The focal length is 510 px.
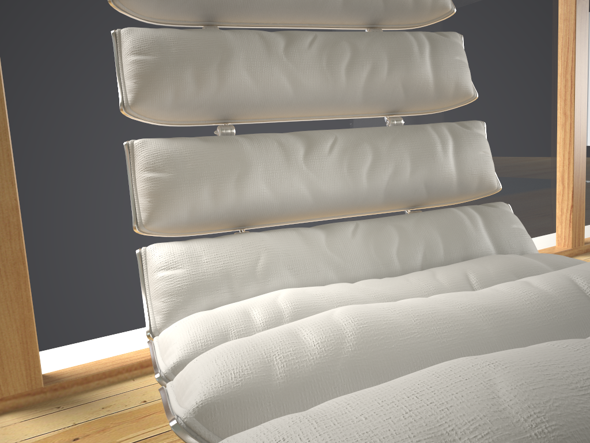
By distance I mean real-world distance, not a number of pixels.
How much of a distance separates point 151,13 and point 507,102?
1339 millimetres

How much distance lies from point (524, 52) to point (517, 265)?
53.6 inches

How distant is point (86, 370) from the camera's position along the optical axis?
111 centimetres

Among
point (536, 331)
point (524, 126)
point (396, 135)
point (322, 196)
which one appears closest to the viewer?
point (536, 331)

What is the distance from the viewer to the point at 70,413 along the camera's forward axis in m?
1.00

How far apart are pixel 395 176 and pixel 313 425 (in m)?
0.54

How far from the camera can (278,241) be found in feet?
2.05

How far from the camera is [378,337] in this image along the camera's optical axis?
0.36 metres

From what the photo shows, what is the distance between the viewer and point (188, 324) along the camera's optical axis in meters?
0.50

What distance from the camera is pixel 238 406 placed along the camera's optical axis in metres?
0.31

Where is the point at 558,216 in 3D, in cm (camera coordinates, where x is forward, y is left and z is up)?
(190, -98, -4)

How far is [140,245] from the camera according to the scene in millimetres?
1143

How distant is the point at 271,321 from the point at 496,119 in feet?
4.70

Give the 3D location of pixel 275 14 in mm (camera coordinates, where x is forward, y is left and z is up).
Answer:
(789, 30, 296)

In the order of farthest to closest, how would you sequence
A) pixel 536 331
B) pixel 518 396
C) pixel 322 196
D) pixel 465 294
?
pixel 322 196
pixel 465 294
pixel 536 331
pixel 518 396

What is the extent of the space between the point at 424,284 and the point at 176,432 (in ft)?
1.13

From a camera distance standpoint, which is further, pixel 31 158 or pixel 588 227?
pixel 588 227

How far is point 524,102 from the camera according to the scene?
1.75m

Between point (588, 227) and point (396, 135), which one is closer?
point (396, 135)

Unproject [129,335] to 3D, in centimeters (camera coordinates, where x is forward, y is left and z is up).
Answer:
(115, 37, -29)

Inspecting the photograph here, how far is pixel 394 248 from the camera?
0.66 meters

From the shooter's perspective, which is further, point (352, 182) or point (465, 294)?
point (352, 182)

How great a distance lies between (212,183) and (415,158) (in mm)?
295
